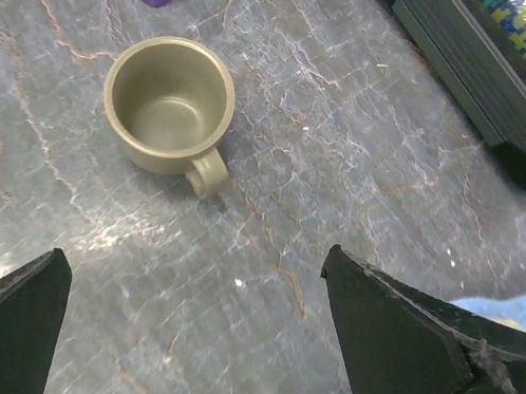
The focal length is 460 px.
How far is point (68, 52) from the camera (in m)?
0.290
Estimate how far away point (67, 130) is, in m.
0.278
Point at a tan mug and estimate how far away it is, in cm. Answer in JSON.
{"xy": [168, 85], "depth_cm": 26.8}
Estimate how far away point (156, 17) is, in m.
0.300
